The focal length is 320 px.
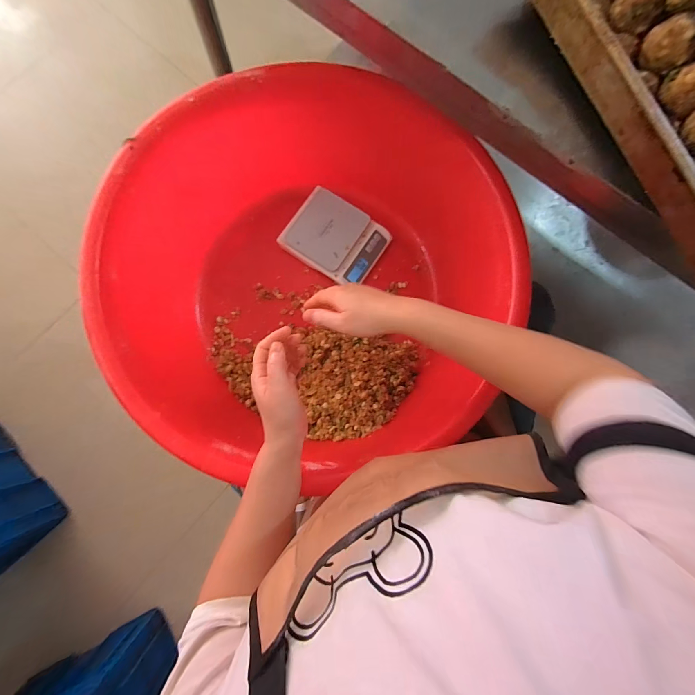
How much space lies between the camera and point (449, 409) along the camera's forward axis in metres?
0.464

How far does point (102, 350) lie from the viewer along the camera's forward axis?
420 millimetres

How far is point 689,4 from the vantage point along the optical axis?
27.0 cm

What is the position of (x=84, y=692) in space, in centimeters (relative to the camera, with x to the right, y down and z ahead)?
(-59.4, 78.0, 71.4)

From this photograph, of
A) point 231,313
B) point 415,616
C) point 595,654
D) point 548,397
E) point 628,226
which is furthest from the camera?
point 231,313

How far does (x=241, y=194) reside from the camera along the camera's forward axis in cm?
61.1

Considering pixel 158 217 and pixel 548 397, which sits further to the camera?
pixel 158 217

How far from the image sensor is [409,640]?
0.173m

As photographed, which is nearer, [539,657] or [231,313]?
[539,657]

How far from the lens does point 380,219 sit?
67.2 cm

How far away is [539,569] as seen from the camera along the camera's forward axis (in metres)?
0.175

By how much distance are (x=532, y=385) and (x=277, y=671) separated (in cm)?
30.7

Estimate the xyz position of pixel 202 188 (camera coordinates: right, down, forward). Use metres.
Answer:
(-0.257, -0.282, 0.561)

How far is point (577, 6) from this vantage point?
298mm

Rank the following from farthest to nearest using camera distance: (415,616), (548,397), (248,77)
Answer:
1. (248,77)
2. (548,397)
3. (415,616)

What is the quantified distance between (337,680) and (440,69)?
21.66 inches

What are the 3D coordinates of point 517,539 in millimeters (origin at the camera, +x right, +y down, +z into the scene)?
(103, 116, 192)

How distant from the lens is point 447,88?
1.246 feet

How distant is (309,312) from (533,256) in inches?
36.88

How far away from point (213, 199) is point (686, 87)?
0.627m

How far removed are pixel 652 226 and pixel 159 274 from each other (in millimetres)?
670

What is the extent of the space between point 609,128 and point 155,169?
594mm

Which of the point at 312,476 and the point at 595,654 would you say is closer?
the point at 595,654
